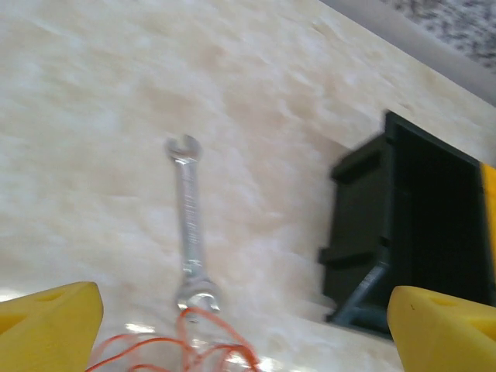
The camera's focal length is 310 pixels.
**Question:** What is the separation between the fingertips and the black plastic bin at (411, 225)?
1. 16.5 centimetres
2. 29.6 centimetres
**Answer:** 2

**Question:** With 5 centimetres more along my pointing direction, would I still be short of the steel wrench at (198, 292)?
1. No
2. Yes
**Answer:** 2

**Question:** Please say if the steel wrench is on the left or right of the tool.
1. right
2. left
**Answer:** 2

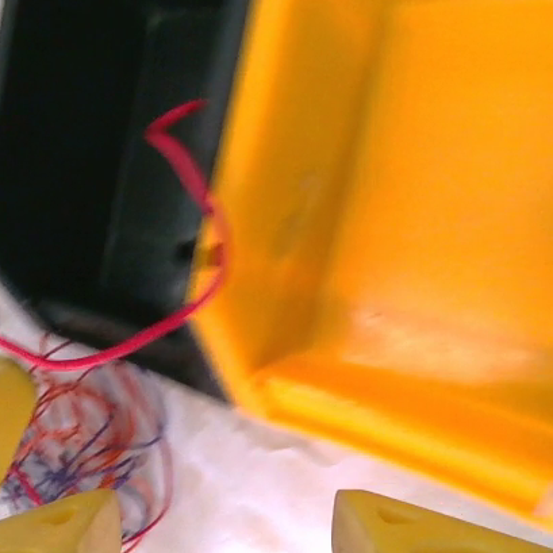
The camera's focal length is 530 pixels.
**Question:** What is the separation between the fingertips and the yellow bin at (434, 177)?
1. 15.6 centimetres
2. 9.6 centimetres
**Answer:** 1

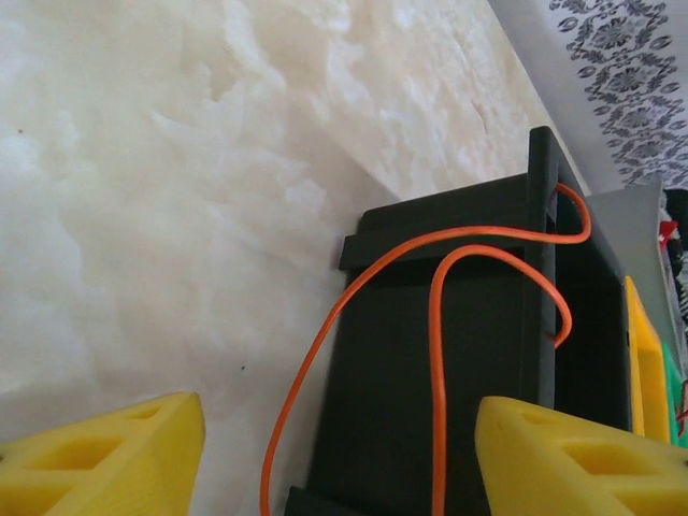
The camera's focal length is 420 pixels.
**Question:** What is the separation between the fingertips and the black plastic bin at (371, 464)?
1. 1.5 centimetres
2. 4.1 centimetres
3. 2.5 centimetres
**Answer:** 2

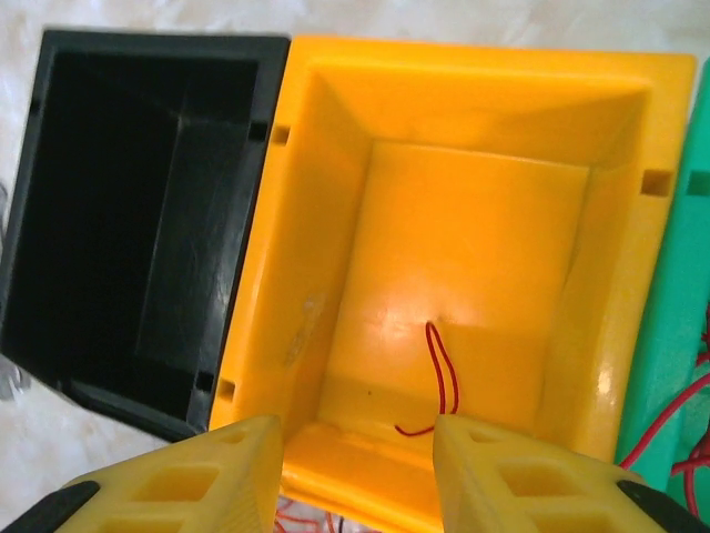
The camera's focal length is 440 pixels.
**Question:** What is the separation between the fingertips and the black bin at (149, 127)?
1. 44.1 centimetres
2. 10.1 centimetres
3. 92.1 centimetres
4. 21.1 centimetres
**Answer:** 4

